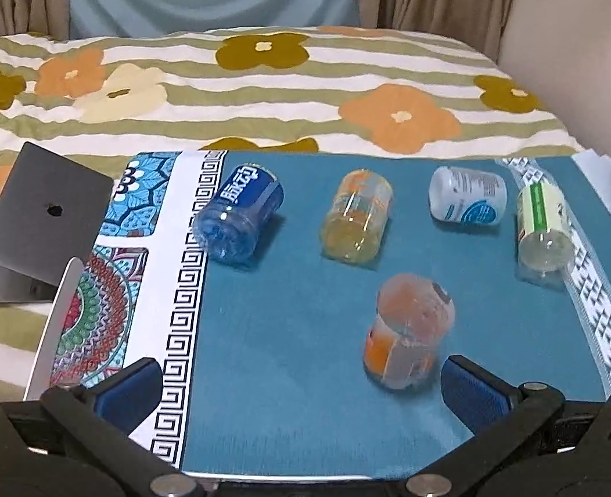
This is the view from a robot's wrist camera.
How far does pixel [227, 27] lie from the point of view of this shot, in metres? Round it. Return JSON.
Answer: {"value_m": 1.5}
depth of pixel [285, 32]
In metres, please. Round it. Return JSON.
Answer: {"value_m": 1.2}
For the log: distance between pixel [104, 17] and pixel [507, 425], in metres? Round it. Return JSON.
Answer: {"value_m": 1.8}
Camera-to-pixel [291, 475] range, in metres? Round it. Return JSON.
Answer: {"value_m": 0.3}
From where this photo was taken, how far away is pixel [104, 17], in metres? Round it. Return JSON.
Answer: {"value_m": 1.4}
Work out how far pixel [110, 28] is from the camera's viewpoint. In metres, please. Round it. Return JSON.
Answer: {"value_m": 1.4}
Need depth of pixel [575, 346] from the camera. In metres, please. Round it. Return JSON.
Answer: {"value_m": 0.4}
